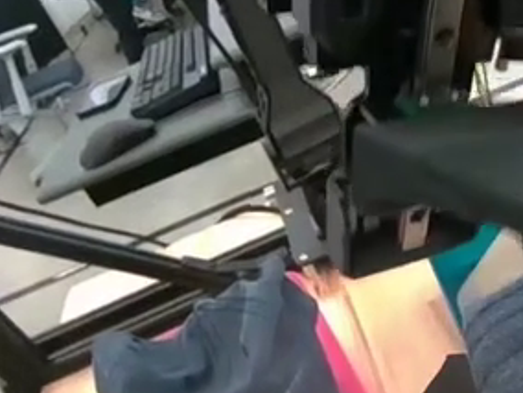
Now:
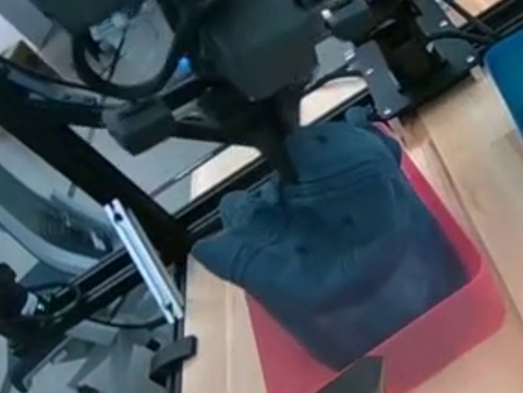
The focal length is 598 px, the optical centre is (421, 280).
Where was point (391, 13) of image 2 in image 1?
[328, 159]
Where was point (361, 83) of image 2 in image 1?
[278, 222]
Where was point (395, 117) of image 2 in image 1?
[310, 264]
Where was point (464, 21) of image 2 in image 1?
hidden
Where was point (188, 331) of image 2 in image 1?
out of view
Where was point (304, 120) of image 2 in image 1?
[208, 253]
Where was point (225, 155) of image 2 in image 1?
[112, 277]
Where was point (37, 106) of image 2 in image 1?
out of view
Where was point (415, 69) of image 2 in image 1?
[337, 217]
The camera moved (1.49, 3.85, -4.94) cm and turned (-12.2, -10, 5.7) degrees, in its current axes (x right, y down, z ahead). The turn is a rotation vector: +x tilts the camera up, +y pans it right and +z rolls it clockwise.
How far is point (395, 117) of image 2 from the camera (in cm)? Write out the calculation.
Match in image 1: (310, 264)
Lens distortion: small
With the camera's turn undone = (310, 264) rotated by (12.2, 10, -5.7) degrees = (407, 141)
Disparity in y = 141 − 117 = 24 px
Pixels from centre = 141 − 280 = -139 px
Depth = (focal length × move down − pixels from centre × move ahead) ÷ disparity = (598 × 3.85 − (-139) × (-4.94)) ÷ 24 = (2302.3 − 686.66) ÷ 24 = 1615.64 ÷ 24 = 67.3 cm
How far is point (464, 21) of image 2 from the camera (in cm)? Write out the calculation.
Match in image 1: hidden, so can't triangulate
Depth ≈ 73.8 cm
